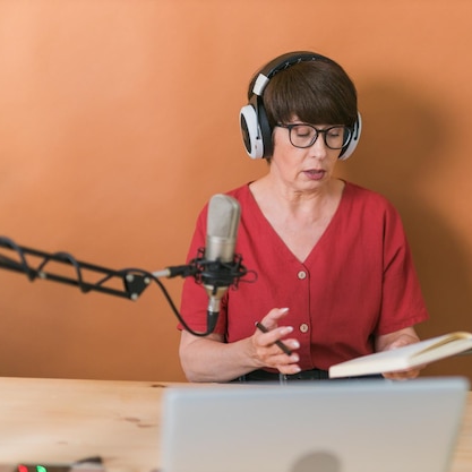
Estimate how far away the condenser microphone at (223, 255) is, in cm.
117.4
